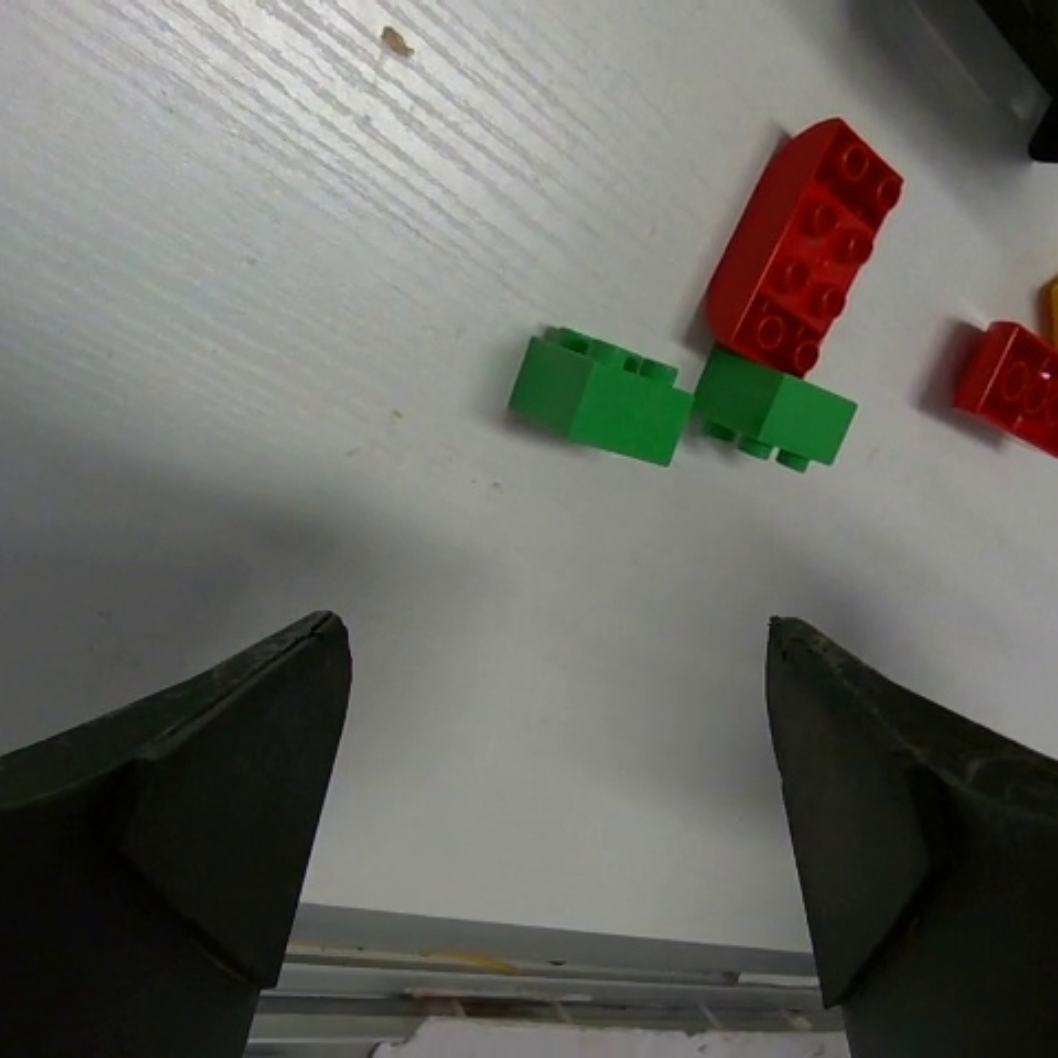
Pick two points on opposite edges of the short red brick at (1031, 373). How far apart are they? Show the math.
Real span ≈ 3.2 cm
Edge pixels: (1004, 430), (1046, 343)
Span in the image = sqrt((1046 - 1004)^2 + (430 - 343)^2) = 97 px
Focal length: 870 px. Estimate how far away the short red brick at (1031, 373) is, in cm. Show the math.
Distance from the camera = focal length * real span / span in the image = 870 * 3.2 / 97 = 28.7 cm
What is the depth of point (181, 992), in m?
0.09
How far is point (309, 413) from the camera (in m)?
0.20
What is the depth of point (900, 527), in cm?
32.5
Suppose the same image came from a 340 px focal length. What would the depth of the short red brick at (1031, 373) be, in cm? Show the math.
Distance from the camera = focal length * real span / span in the image = 340 * 3.2 / 97 = 11.2 cm
